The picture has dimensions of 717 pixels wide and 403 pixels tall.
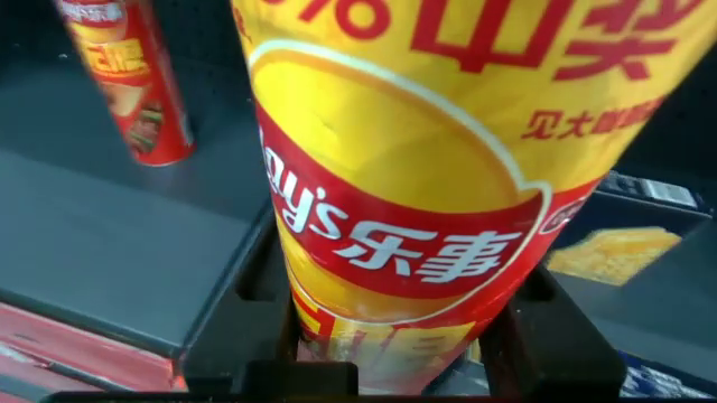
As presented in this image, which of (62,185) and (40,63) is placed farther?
(40,63)

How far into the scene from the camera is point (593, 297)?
341 millimetres

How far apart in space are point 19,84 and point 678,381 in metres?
0.753

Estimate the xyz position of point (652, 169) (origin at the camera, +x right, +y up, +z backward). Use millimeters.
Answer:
(307, 39, -383)

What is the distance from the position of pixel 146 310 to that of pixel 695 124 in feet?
1.701

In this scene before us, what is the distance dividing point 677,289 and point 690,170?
0.122 metres

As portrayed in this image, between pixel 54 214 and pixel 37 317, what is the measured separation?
118 millimetres

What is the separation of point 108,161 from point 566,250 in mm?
491

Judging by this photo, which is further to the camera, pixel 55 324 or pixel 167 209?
pixel 167 209

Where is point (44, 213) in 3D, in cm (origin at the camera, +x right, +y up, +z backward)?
(-31.5, -0.6, -36.4)

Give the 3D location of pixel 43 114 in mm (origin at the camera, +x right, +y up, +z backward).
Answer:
(-411, 120, -472)

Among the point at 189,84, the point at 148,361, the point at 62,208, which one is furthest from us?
the point at 189,84

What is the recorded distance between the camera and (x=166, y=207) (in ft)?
1.243

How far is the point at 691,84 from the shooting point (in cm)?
32.3

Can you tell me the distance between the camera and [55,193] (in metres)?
0.383

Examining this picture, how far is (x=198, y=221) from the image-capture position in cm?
36.7

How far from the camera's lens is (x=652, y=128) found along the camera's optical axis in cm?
35.6

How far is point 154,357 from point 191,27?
0.369 m

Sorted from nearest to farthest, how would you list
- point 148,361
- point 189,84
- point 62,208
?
point 148,361
point 62,208
point 189,84

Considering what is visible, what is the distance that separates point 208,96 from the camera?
0.485m

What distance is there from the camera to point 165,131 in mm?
373

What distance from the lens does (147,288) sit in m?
0.312
